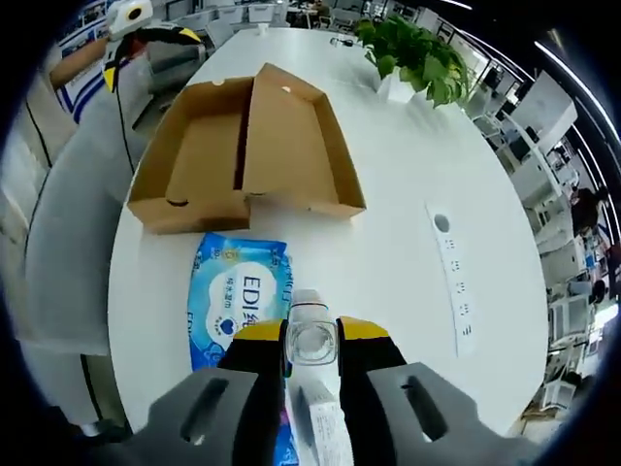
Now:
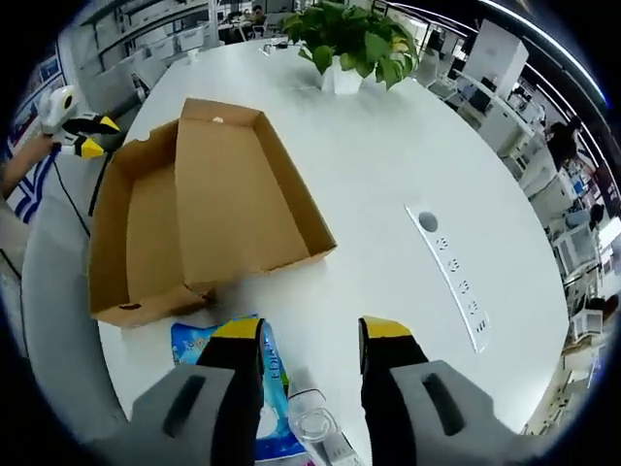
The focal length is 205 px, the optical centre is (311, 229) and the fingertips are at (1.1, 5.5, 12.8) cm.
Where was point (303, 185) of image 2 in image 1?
[348, 158]
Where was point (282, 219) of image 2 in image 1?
[324, 175]
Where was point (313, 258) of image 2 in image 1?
[345, 209]
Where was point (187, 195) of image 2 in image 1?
[256, 131]
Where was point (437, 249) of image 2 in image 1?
[444, 247]
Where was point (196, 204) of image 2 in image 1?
[262, 140]
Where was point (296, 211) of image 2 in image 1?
[337, 173]
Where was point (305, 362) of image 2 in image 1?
[314, 288]
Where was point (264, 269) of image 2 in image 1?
[307, 198]
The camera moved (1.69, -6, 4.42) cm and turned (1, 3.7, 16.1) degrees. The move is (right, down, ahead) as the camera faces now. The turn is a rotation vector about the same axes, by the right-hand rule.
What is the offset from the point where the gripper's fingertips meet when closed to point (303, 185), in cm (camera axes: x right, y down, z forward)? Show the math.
Match in image 1: (348, 158)
Lens distortion: too large to triangulate
Estimated depth: about 25.7 cm
Right of the camera = (x - centre x) * depth / focal length = (303 - 311) * 25.7 / 205 = -1.0 cm
Down from the camera = (y - centre y) * depth / focal length = (185 - 229) * 25.7 / 205 = -5.5 cm
Offset = (right, down, depth) - fingertips = (-1.0, -5.5, 25.7) - (1.1, 5.5, 12.8) = (-2.1, -11.0, 12.9) cm
Between the fingers? no
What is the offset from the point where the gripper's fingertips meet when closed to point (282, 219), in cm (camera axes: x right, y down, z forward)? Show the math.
Match in image 1: (324, 175)
Lens distortion: small
Without the rotation = (324, 175) rotated by (-1, -3.7, -16.1) degrees = (296, 179)
Parallax in y = 179 - 219 = -40 px
Pixels from centre = 179 - 229 = -50 px
Depth = (focal length * move down - pixels from centre * move ahead) / parallax = (205 * (-6) - (-50) * 4.42) / (-40) = (-1230 - (-221)) / (-40) = -1009 / (-40) = 25.2 cm
Right of the camera = (x - centre x) * depth / focal length = (282 - 311) * 25.2 / 205 = -3.6 cm
Down from the camera = (y - centre y) * depth / focal length = (219 - 229) * 25.2 / 205 = -1.2 cm
Offset = (right, down, depth) - fingertips = (-3.6, -1.2, 25.2) - (1.1, 5.5, 12.8) = (-4.7, -6.7, 12.4) cm
Between the fingers? no
